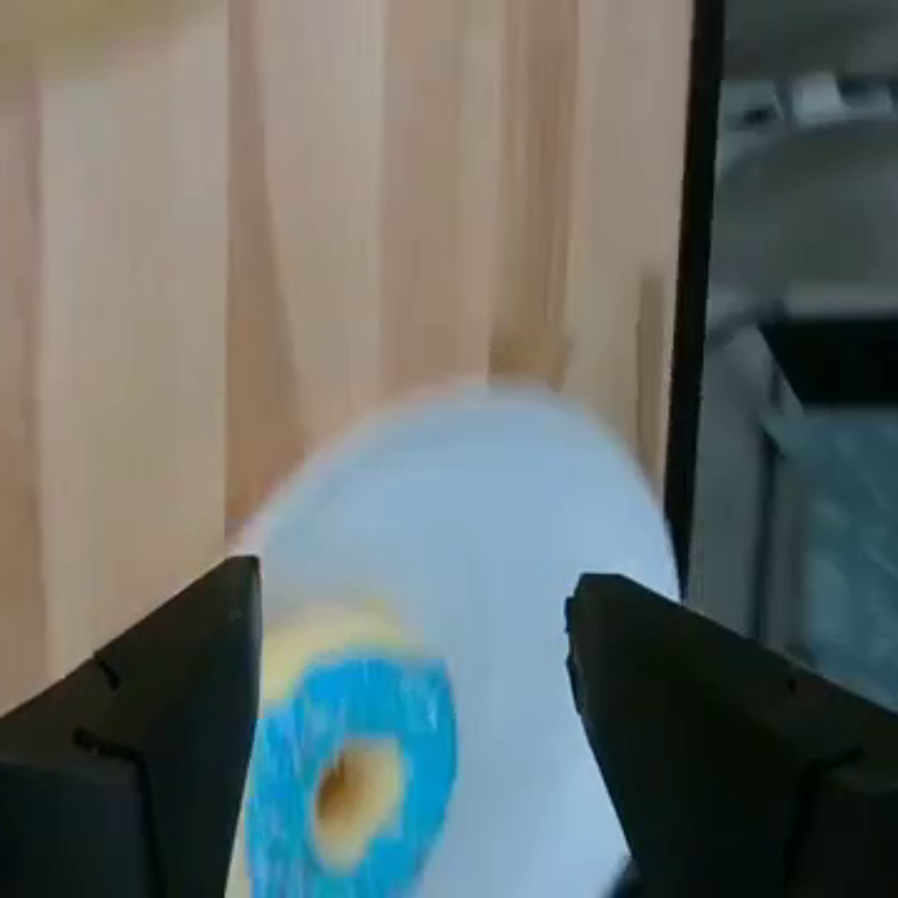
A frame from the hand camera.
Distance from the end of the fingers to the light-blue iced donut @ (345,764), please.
Distance is 9.3 cm.
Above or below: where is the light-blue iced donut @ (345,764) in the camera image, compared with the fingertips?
In the camera image, the light-blue iced donut @ (345,764) is below the fingertips.
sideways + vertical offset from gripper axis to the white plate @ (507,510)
Go 3.8 cm right and 4.5 cm down.
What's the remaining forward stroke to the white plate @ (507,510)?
About 13.3 cm.
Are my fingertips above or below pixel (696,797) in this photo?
The fingertips appear above pixel (696,797) in the photo.
